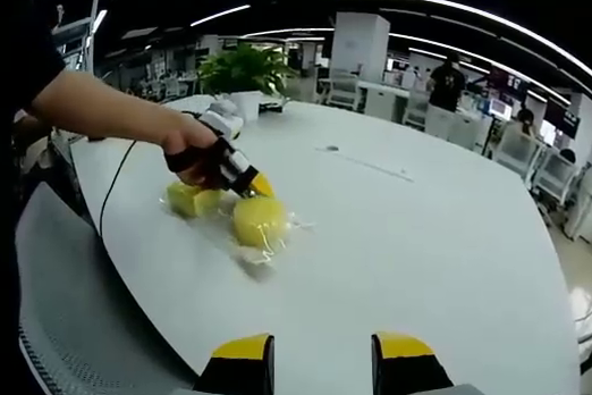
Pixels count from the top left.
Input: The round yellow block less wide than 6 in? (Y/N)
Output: Y
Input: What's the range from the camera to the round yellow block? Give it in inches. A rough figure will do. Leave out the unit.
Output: 13
